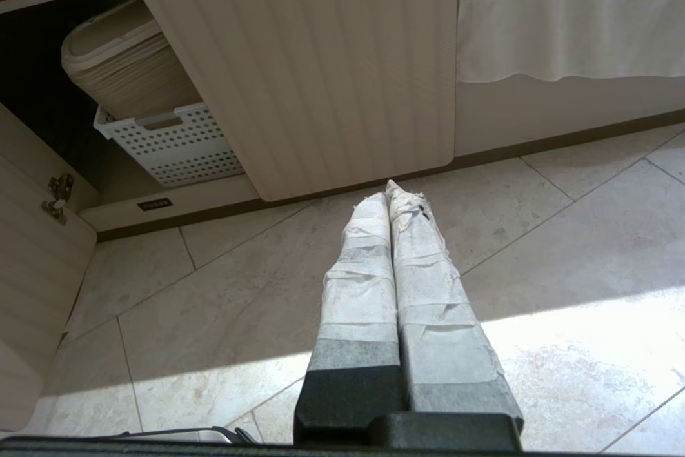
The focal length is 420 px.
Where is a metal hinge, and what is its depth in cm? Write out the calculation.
Pixel: (61, 183)
Opposite edges: (52, 218), (60, 176)
Size in pixels = sqrt((60 - 52)^2 + (218 - 176)^2) = 43 px
True size ≈ 9.0 cm
Distance = focal length * true size / size in pixels = 420 * 9.0 / 43 = 87.9 cm
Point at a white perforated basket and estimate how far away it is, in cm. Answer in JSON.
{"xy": [173, 141], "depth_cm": 82.1}
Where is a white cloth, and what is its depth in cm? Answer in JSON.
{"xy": [549, 36], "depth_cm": 63.6}
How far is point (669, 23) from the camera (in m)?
0.643
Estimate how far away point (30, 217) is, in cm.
77.0
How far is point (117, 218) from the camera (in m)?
0.912
